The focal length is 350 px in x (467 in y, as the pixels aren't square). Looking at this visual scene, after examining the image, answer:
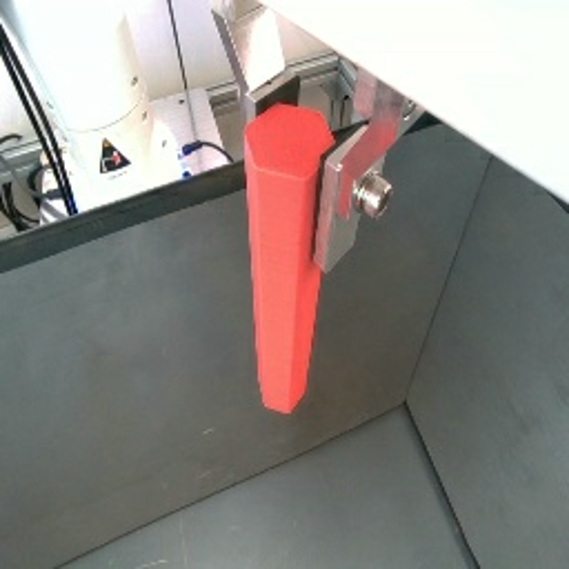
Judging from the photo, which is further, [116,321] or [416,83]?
[116,321]

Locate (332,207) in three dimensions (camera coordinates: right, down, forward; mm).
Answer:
(17, -19, 111)

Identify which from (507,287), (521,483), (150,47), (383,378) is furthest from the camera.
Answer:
(150,47)

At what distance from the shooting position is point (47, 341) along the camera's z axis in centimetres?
29.2

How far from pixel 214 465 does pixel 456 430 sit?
0.236 metres

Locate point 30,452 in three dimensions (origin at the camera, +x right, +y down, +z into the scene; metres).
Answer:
(-0.216, 0.108, 0.300)

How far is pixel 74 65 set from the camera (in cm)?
34.5

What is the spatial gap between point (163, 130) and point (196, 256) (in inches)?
9.20

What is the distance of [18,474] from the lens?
300mm

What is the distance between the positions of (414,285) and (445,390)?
0.084 m

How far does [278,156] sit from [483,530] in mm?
326

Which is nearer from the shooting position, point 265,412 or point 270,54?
point 270,54

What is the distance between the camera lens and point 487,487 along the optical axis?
0.308 m

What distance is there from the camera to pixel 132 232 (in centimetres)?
29.5

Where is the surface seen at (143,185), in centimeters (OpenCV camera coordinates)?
(-17.1, -9.7, 44.2)

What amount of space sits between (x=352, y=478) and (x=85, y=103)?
406mm

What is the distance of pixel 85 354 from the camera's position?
300 millimetres

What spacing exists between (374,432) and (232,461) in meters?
0.151

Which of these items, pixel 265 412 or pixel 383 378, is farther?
pixel 383 378

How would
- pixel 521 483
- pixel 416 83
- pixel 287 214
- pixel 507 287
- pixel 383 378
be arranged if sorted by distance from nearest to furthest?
pixel 416 83 < pixel 287 214 < pixel 521 483 < pixel 507 287 < pixel 383 378

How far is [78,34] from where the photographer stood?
0.334 m

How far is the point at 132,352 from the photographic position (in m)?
0.308

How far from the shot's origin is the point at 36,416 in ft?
0.976
